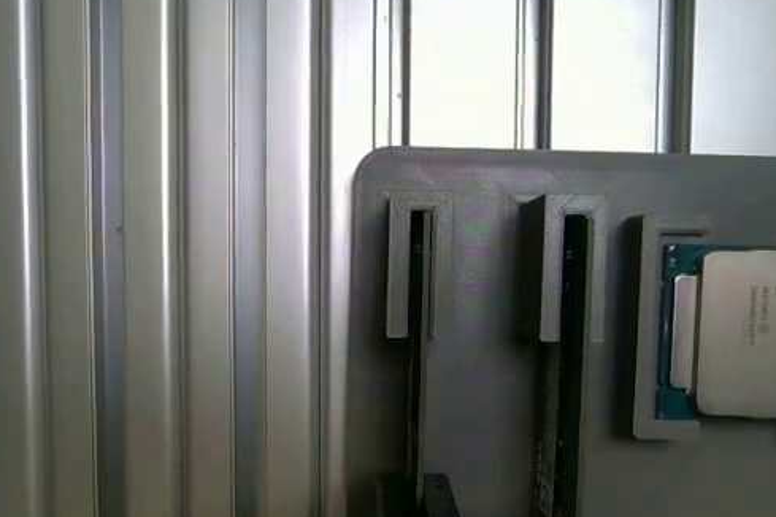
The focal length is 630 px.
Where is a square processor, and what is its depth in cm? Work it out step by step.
Position in the image: (764, 324)
Edge pixels: (761, 417), (766, 249)
Size in the image = sqrt((766 - 761)^2 + (417 - 249)^2) = 168 px
Actual size ≈ 4.2 cm
Distance = focal length * actual size / size in the image = 630 * 4.2 / 168 = 15.8 cm
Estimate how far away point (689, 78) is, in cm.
17.4
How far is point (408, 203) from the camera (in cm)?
14.6
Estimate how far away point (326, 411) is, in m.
0.177
